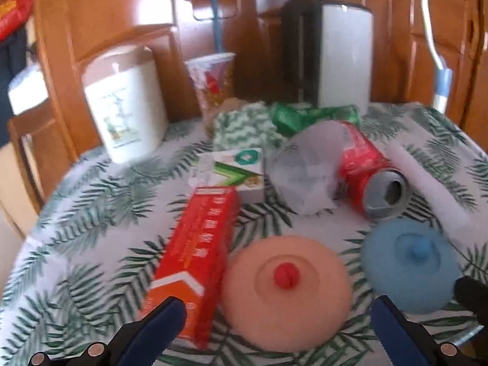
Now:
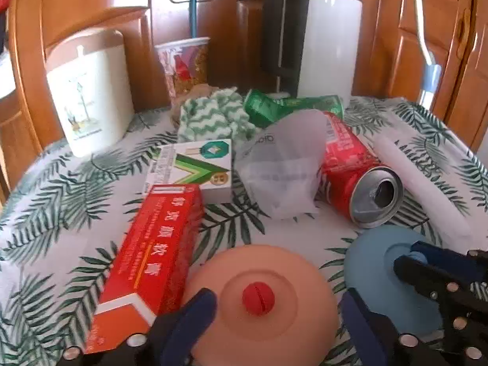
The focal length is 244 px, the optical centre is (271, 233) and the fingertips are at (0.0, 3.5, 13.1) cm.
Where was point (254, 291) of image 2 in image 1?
[283, 271]
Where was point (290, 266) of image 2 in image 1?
[313, 253]
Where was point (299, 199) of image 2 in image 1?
[321, 198]
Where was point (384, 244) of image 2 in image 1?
[395, 235]
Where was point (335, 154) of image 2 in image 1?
[353, 159]
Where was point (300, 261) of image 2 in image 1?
[322, 248]
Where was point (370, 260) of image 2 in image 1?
[383, 248]
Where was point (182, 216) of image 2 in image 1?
[223, 211]
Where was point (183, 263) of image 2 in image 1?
[224, 249]
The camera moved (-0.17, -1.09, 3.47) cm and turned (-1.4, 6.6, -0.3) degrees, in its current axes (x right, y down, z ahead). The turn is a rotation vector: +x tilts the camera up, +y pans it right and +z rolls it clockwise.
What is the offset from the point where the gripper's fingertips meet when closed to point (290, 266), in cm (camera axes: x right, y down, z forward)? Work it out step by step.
Same point in image 1: (313, 253)
Lens distortion: small
Corrected for the turn = (313, 253) rotated by (1.4, -6.6, 0.3) degrees = (284, 247)
Disparity in y = 247 - 266 = -19 px
Pixels from centre = 247 - 233 = 14 px
Depth = (focal length * move down - pixels from centre * move ahead) / disparity = (244 * (-1.09) - 14 * 3.47) / (-19) = (-265.96 - 48.58) / (-19) = -314.54 / (-19) = 16.6 cm
Right of the camera = (x - centre x) * depth / focal length = (290 - 271) * 16.6 / 244 = 1.3 cm
Down from the camera = (y - centre y) * depth / focal length = (266 - 233) * 16.6 / 244 = 2.2 cm
From the fingertips = (right, down, depth) - fingertips = (1.3, 2.2, 16.6) - (0.0, 3.5, 13.1) = (1.3, -1.3, 3.5) cm
Would closing now pinch that exact spot? no
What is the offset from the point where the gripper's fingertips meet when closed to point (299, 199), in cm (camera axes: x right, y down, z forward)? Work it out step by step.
Same point in image 1: (321, 198)
Lens distortion: small
Corrected for the turn = (321, 198) rotated by (1.4, -6.6, 0.3) degrees = (293, 193)
Disparity in x = 293 - 299 = -6 px, too small to triangulate
Depth ≈ 16.7 cm
Right of the camera = (x - centre x) * depth / focal length = (299 - 271) * 16.7 / 244 = 1.9 cm
Down from the camera = (y - centre y) * depth / focal length = (199 - 233) * 16.7 / 244 = -2.3 cm
From the fingertips = (right, down, depth) - fingertips = (1.9, -2.3, 16.7) - (0.0, 3.5, 13.1) = (1.9, -5.8, 3.6) cm
Would closing now pinch that exact spot? no
